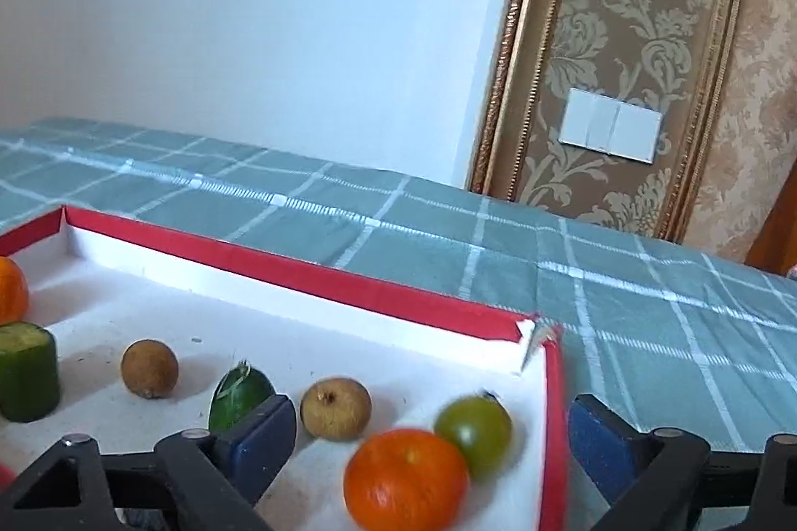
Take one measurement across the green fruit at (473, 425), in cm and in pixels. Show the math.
True size ≈ 3.2 cm
Endpoints: (453, 401), (503, 461)
Size in pixels = sqrt((503 - 453)^2 + (461 - 401)^2) = 78 px
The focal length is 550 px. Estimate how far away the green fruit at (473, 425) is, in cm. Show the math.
Depth = focal length * true size / size in pixels = 550 * 3.2 / 78 = 22.6 cm
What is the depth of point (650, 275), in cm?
49.2
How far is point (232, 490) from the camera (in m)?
0.07
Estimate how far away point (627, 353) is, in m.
0.35
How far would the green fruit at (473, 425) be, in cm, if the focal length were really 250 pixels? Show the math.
Depth = focal length * true size / size in pixels = 250 * 3.2 / 78 = 10.3 cm
